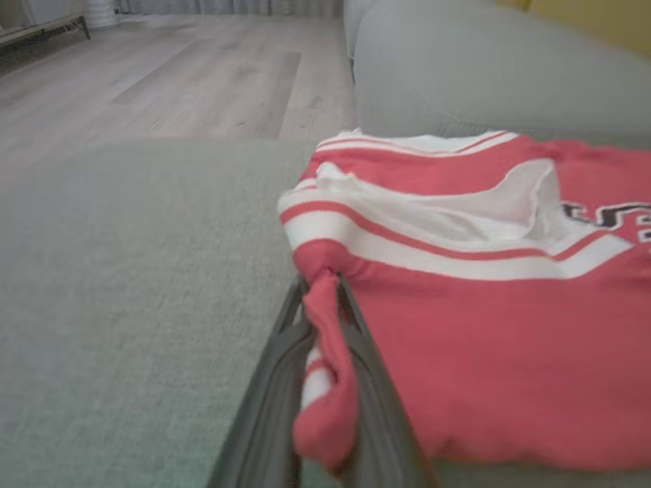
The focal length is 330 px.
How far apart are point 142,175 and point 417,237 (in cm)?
19.8

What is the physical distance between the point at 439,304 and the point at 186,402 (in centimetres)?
9.3

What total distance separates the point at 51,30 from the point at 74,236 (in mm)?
3021

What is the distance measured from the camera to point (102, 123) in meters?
1.170

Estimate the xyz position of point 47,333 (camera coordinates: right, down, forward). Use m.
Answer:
(-0.113, 0.037, 0.128)

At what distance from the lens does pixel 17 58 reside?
1.826 metres

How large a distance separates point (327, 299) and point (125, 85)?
1.803 meters

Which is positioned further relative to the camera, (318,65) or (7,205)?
(318,65)

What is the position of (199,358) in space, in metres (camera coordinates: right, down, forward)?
(-0.046, 0.042, 0.119)

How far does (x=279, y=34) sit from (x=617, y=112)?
241.9 cm

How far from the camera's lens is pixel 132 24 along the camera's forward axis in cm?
254.9

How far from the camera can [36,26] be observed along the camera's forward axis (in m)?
1.720

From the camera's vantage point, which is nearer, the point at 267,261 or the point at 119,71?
the point at 267,261

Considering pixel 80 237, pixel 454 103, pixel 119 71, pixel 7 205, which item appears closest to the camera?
pixel 80 237

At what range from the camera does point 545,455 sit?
0.087 m

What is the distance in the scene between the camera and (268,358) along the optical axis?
0.238 ft

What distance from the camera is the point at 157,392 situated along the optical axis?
0.109 metres

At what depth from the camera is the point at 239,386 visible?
0.363 ft

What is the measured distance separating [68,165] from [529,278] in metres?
0.319

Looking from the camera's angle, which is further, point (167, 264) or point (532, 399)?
point (167, 264)

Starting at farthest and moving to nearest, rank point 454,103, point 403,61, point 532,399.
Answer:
1. point 403,61
2. point 454,103
3. point 532,399

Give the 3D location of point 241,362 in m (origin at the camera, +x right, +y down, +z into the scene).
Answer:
(-0.030, 0.043, 0.117)

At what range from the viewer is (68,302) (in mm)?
140
